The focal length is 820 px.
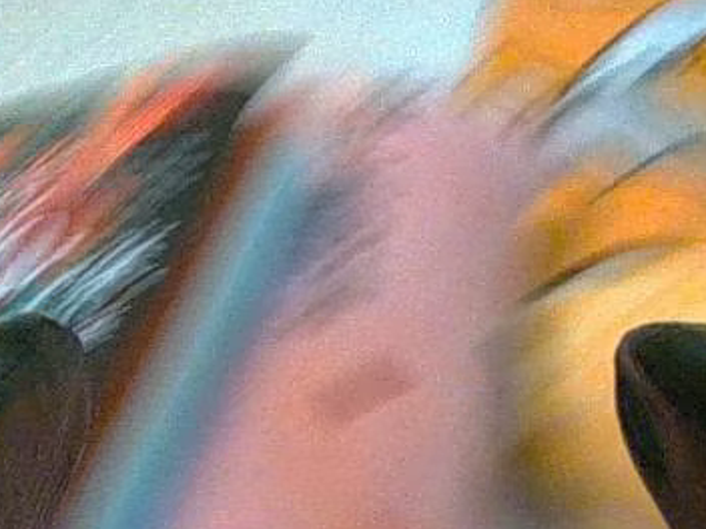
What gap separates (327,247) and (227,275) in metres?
0.038

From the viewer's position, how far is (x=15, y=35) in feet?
2.531

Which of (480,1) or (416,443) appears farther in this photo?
(480,1)

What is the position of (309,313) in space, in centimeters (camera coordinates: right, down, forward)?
(-1.1, 1.2, 19.6)

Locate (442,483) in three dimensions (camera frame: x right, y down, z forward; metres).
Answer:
(0.020, 0.051, 0.190)

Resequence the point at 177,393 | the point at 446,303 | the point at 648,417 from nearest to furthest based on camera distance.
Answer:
the point at 648,417 < the point at 177,393 < the point at 446,303

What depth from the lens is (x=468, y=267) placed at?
0.806ft

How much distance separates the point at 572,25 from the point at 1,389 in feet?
1.614

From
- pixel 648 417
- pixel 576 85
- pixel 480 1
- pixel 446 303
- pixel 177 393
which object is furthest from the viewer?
pixel 480 1

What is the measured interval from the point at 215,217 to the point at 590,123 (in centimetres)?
27.7

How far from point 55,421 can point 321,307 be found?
111mm

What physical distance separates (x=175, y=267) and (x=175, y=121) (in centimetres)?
6.0

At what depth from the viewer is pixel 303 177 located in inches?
8.59

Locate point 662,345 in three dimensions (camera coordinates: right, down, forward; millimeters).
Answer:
(36, 9, 97)

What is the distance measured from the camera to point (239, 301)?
183mm

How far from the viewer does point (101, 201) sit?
0.203 meters

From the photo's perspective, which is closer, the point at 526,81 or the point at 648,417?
the point at 648,417

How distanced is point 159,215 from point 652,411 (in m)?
0.128

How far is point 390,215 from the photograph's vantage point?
23.5 cm

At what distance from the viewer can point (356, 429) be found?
18.2 cm

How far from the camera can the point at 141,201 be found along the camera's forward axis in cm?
19.8

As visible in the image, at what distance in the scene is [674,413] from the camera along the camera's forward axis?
9.2 centimetres

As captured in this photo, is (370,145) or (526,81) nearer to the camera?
(370,145)
